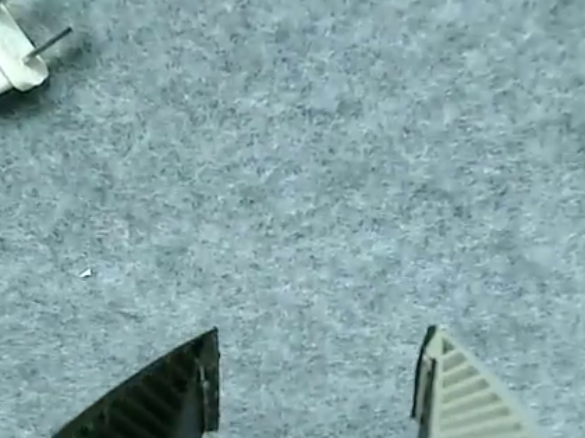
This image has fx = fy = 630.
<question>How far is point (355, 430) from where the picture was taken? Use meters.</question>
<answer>0.190 meters</answer>
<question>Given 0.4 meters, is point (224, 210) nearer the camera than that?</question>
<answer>yes</answer>
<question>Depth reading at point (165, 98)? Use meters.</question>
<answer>0.152 meters</answer>
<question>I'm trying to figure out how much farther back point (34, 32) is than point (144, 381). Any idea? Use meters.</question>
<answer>0.037 meters</answer>
